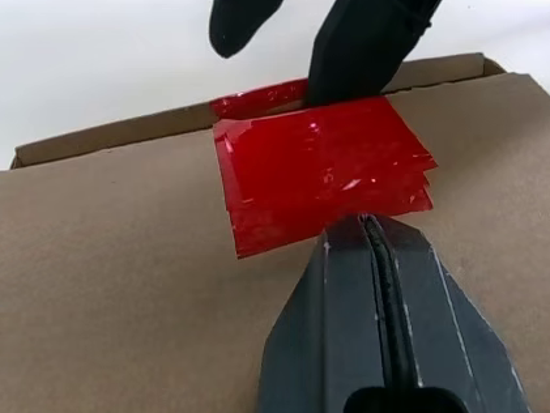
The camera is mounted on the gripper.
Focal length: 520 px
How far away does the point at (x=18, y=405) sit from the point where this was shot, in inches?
Around 3.6 in
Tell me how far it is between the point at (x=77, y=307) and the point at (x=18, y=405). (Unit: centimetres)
Around 2.0 cm
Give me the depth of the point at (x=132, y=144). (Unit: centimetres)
Around 14.4 cm
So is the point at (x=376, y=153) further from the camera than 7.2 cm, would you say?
Yep
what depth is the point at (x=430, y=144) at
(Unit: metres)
Around 0.127 m
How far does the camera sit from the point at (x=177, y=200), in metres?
Around 0.123 m
